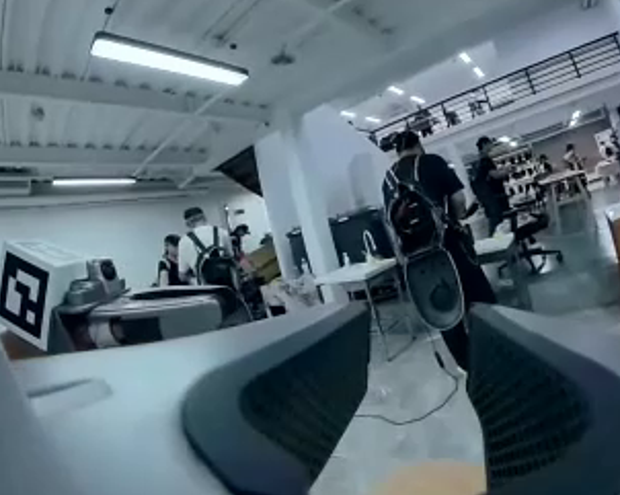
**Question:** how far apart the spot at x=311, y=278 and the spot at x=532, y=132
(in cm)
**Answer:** roughly 376.5 cm

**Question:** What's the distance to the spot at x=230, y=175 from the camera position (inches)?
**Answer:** roughly 211.4 in

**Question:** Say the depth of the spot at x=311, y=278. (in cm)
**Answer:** roughly 348.4 cm

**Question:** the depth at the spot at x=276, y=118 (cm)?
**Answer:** roughly 356.1 cm

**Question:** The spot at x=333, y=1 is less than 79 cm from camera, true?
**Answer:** no

